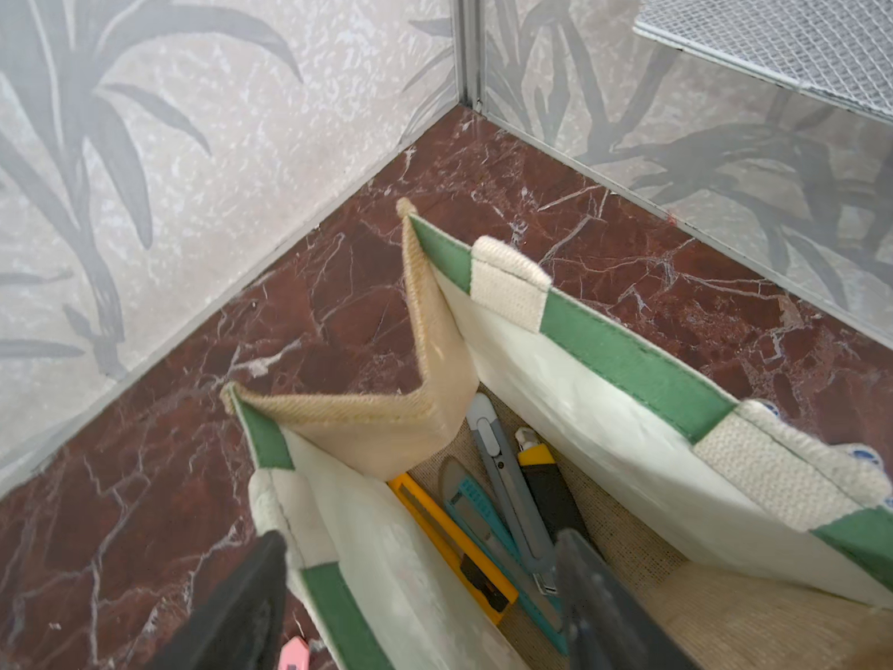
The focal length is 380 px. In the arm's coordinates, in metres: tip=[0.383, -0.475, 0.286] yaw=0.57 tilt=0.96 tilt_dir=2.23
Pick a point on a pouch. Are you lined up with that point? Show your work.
Pouch: pixel (638, 369)
Where the gripper would land if lowered vertically: (464, 552)
Error right in the picture ≈ 0.081 m
Error up in the picture ≈ 0.061 m
Picture right, in the arm's axes = (cos(yaw), sin(yaw)) = (cos(0.57), sin(0.57)) = (0.842, 0.540)
Picture up, in the arm's axes = (-sin(yaw), cos(yaw)) = (-0.540, 0.842)
Move = error right × picture right + error up × picture up = 0.081 × (0.842, 0.540) + 0.061 × (-0.540, 0.842) = (0.035, 0.095) m
New position = tip + move = (0.383, -0.475) + (0.035, 0.095) = (0.418, -0.380) m
Length of the move = √(0.035² + 0.095²) = 0.101 m
Lined up (within 0.02 m)? 0.101 ≥ 0.02, so no
